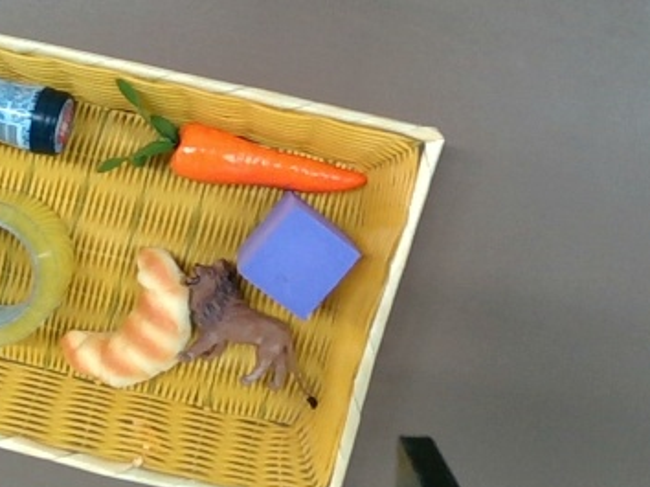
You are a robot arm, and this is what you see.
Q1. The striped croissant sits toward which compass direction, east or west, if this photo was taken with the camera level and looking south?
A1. east

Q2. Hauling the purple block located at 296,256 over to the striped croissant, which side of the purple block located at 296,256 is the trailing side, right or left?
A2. right

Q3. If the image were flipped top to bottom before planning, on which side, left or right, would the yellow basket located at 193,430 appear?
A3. left

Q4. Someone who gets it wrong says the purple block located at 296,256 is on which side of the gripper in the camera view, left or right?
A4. left

